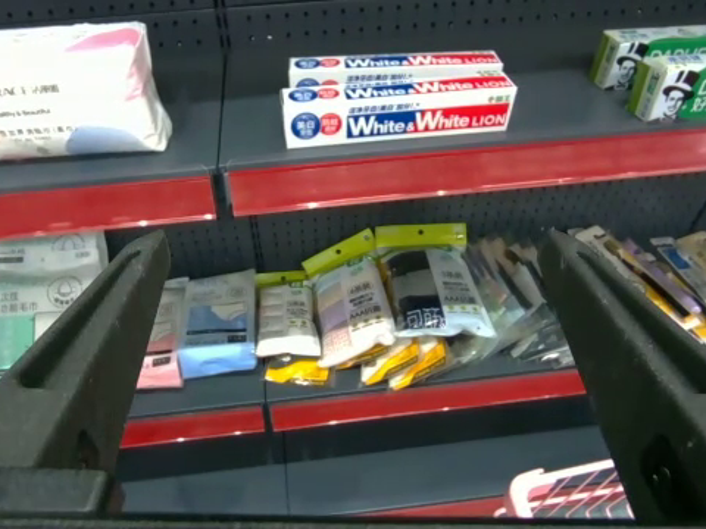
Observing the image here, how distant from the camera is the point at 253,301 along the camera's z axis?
2.642 ft

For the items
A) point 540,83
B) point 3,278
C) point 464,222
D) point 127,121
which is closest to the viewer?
point 127,121

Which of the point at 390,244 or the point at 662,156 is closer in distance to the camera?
the point at 662,156

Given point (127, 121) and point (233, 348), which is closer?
point (127, 121)

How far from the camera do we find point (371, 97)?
430 mm

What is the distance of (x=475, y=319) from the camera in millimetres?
714

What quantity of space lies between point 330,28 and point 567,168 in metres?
0.364

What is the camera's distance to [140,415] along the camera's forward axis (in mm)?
701

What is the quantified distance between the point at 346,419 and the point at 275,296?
0.235 metres

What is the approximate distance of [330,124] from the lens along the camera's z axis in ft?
1.441

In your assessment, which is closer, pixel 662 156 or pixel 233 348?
pixel 662 156

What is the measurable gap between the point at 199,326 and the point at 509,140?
538mm

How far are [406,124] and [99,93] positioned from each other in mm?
266

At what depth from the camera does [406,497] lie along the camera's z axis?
1.011 metres

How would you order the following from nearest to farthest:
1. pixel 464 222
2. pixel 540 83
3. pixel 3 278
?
pixel 540 83, pixel 3 278, pixel 464 222

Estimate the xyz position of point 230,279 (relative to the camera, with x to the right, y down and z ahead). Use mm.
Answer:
(-218, 28, 842)

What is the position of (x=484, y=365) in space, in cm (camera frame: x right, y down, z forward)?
(19.5, 15.3, 75.8)

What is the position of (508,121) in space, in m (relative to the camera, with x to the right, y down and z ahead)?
(0.141, -0.133, 0.468)

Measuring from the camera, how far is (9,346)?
693mm

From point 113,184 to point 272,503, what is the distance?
0.798 m

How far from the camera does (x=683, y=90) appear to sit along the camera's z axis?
473 mm

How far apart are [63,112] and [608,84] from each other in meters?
0.538

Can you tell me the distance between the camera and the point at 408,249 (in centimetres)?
84.1
